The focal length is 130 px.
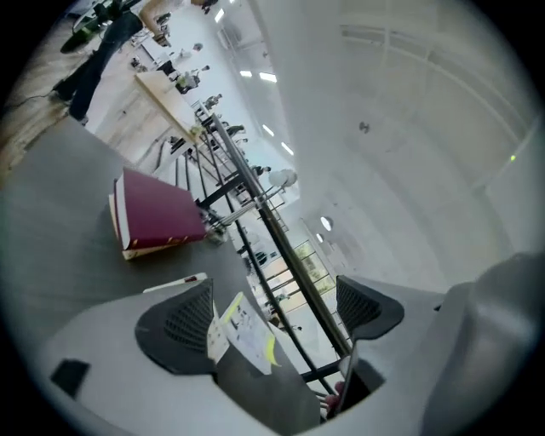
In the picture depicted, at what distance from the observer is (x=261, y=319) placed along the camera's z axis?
0.464 metres

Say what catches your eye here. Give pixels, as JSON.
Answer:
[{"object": "telephone", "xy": [174, 283]}]

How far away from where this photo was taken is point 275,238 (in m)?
0.729

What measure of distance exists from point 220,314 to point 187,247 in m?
0.234

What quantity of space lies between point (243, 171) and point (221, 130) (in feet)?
2.759

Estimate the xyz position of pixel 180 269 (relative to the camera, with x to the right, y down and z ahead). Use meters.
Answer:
(-0.259, 0.148, 0.297)

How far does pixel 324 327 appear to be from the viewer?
1.688 feet

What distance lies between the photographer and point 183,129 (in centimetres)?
83.5

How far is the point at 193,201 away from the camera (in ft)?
1.190

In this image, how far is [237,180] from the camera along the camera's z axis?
3.130 ft

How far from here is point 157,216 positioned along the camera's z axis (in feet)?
0.680

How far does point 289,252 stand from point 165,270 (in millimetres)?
562

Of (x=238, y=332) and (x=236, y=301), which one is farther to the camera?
(x=236, y=301)

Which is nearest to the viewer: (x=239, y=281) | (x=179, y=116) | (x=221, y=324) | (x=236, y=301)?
(x=221, y=324)

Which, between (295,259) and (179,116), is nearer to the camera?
(295,259)

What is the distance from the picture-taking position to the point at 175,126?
77.0cm

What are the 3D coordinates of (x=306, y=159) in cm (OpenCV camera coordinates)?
(96.0, -167.3, 352.7)

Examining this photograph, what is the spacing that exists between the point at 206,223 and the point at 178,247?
187mm
